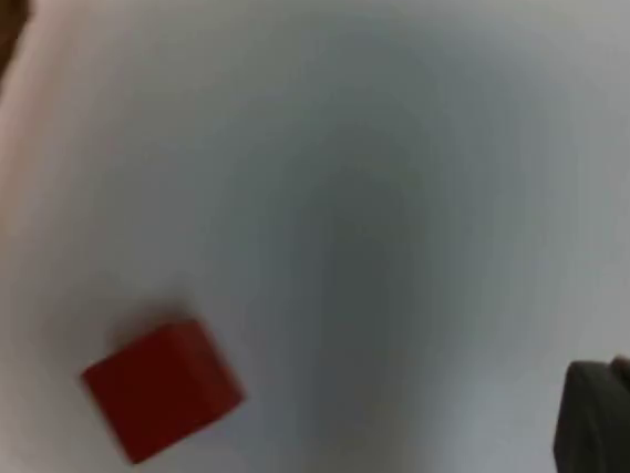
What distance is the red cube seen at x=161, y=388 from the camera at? Along the camera's viewing axis, the red cube seen at x=161, y=388 is 31.0 cm out.
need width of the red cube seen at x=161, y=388 In reality, the red cube seen at x=161, y=388 is 6.4 cm wide.
